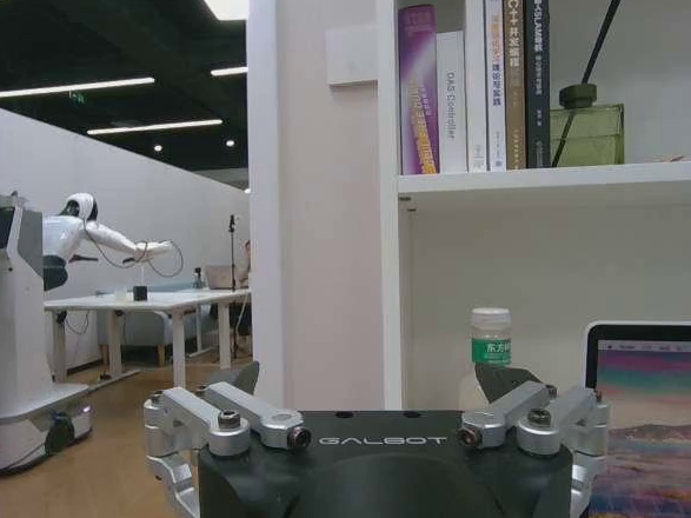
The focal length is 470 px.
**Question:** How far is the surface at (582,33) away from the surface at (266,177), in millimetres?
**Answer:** Approximately 511mm.

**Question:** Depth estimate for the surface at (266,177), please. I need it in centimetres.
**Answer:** It's about 75.6cm away.

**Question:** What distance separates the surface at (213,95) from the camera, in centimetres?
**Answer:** Roughly 607.4cm from the viewpoint.

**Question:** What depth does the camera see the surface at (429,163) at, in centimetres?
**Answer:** Close to 53.0cm.

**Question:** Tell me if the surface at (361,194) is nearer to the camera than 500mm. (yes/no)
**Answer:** no

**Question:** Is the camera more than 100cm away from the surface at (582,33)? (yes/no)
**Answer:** no

